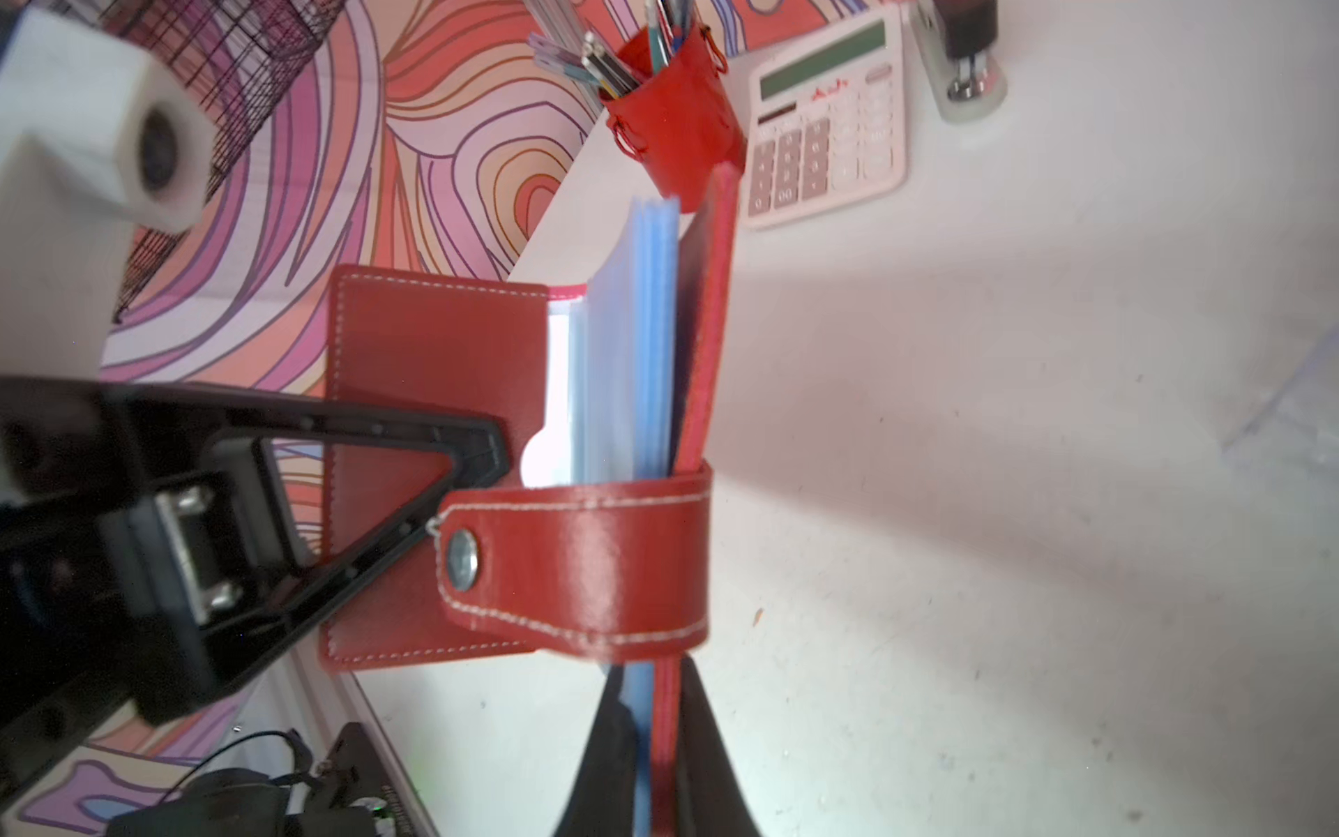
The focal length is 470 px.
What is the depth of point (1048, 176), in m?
0.275
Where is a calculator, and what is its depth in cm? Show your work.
Position in the image: (825, 94)
Endpoints: (750, 119), (904, 113)
Apparent size = √((904 − 750)² + (119 − 113)²) = 154 px
Real size ≈ 12.4 cm
Depth = focal length × real size ÷ apparent size = 470 × 12.4 ÷ 154 = 37.8 cm
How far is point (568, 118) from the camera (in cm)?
66.9
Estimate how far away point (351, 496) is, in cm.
12.6
